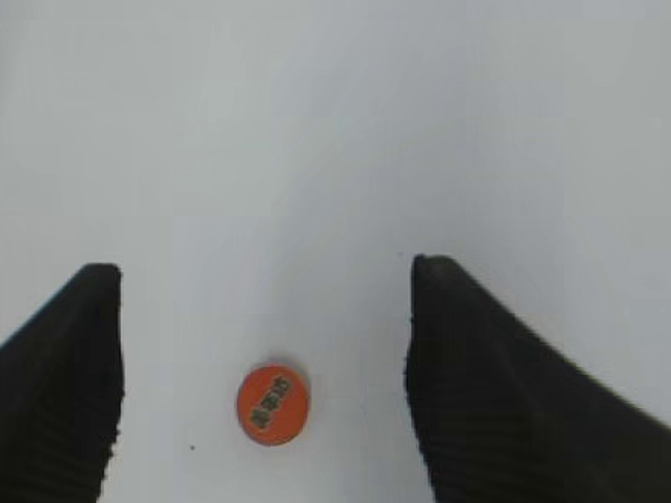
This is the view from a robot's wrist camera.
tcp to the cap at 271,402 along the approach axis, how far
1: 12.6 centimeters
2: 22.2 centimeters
1
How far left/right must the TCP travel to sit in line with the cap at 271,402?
Right: 0.4 centimeters
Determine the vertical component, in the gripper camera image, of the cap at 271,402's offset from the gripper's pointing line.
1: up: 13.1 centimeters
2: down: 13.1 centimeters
2
